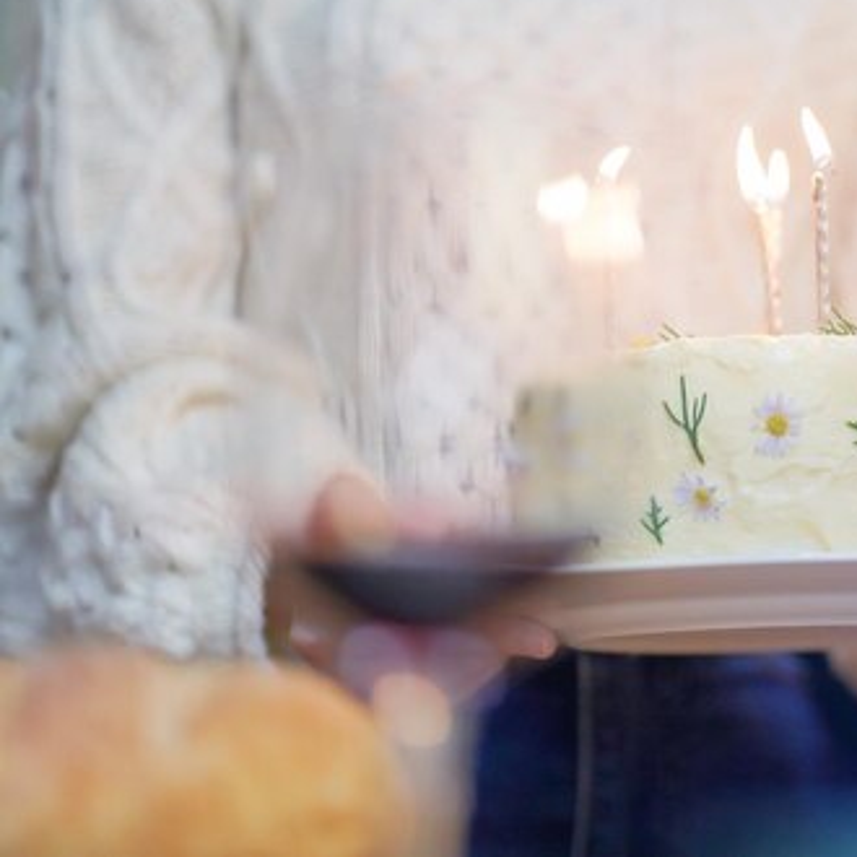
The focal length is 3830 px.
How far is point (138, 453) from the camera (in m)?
1.323
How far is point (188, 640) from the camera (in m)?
1.310
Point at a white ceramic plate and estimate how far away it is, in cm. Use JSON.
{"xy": [803, 601], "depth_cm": 116.9}
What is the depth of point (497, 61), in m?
1.361
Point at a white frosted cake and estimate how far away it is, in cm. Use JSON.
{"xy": [795, 450], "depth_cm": 117.7}
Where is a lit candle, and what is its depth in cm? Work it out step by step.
Position in the image: (821, 211)
Endpoints: (811, 110), (827, 323)
Size in pixels = sqrt((827 - 811)**2 + (323 - 110)**2) = 214 px
Actual size ~ 7.4 cm
Depth = focal length * actual size / size in pixels = 3830 * 7.4 / 214 = 132.4 cm
